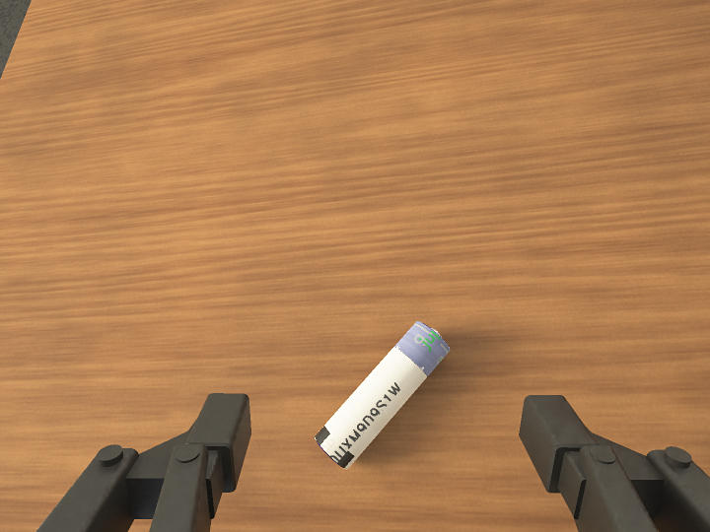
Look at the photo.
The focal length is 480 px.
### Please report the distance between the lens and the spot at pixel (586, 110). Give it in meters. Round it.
I'd say 0.19 meters.

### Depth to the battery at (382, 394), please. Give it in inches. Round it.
6 inches.

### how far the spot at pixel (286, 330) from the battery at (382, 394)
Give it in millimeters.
They're about 48 millimeters apart.

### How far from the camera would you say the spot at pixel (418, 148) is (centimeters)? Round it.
I'd say 20 centimeters.

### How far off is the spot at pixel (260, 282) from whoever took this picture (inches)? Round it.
It's 7 inches away.

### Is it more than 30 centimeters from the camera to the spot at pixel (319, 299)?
No.

